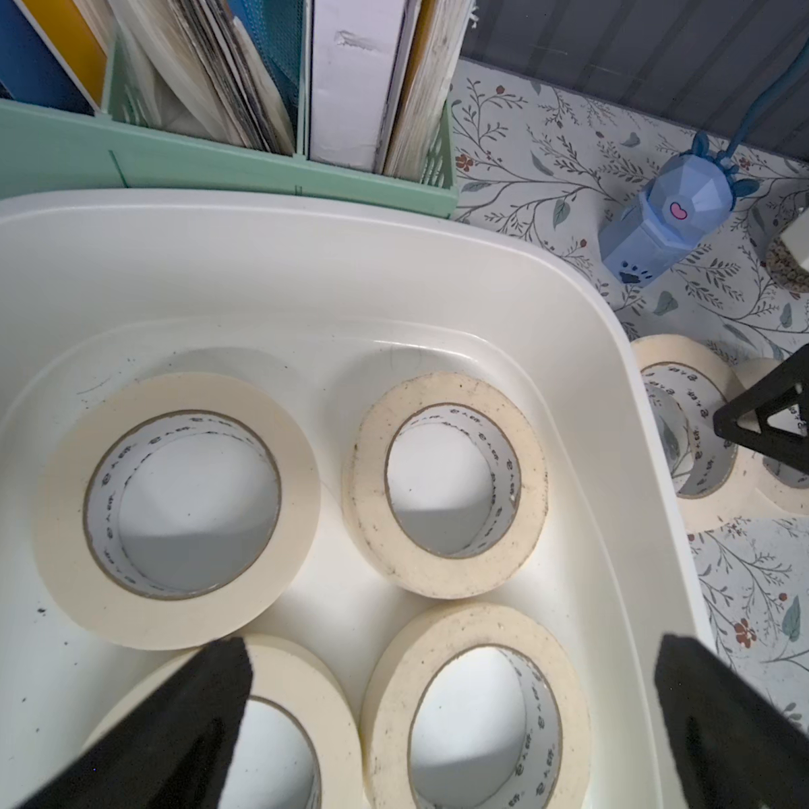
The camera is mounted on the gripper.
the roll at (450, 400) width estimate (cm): 11.5
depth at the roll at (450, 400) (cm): 26.5
